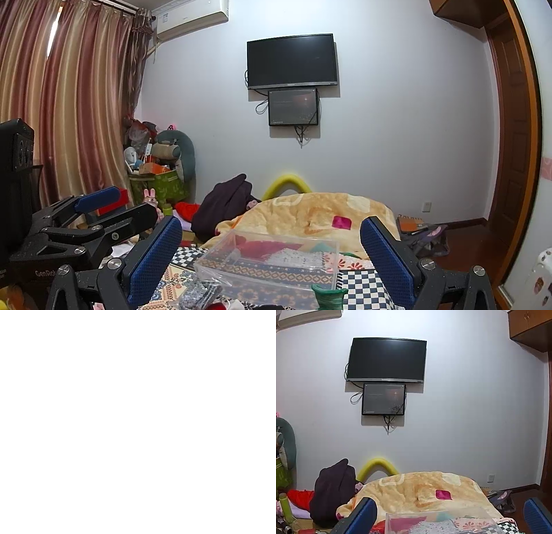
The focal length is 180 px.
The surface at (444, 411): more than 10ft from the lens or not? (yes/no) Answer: No
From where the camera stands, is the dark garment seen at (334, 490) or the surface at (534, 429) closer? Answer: The dark garment seen at (334, 490)
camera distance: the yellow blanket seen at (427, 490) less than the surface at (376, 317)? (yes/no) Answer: Yes
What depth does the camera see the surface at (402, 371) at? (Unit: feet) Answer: 5ft
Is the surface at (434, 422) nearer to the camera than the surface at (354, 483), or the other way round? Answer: The surface at (354, 483)
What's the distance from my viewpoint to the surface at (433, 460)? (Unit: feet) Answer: 6ft
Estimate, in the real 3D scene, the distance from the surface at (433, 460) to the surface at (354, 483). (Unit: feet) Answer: 3ft
